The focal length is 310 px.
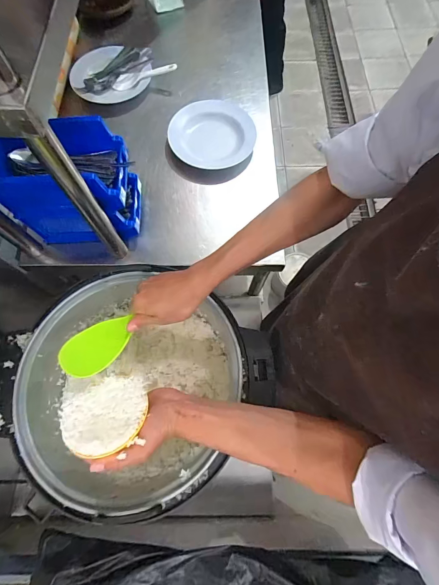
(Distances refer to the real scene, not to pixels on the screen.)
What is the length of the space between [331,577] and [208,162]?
2.583 feet

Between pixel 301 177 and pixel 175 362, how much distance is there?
1480 mm

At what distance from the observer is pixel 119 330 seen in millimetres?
462

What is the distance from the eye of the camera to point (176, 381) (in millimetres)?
670

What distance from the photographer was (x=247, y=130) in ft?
2.585

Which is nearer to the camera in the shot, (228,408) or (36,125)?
(36,125)

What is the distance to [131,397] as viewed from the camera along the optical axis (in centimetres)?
41.8

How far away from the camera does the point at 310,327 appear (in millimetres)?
418

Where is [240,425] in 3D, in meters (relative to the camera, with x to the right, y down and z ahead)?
(0.026, 0.161, 0.411)

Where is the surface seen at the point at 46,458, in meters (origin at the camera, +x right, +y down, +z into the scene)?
(-0.253, 0.236, 0.478)

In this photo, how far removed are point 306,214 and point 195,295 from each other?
18.6 centimetres

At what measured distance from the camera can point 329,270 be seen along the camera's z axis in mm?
381

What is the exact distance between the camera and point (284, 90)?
6.621 feet

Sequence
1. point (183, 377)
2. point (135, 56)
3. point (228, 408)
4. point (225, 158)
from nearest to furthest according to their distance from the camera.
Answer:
1. point (228, 408)
2. point (183, 377)
3. point (225, 158)
4. point (135, 56)

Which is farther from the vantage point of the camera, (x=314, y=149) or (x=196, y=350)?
(x=314, y=149)

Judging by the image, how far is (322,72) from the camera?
1.964m

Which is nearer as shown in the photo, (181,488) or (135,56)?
(181,488)

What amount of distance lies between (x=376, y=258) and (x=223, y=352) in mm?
410

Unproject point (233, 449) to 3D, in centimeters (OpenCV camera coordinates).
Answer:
(1.6, 18.5, 40.0)

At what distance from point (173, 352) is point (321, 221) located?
0.408 metres

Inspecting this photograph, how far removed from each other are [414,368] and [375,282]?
7.3 cm

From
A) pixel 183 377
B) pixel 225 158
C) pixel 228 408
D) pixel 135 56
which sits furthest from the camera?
pixel 135 56

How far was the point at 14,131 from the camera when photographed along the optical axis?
0.312 m
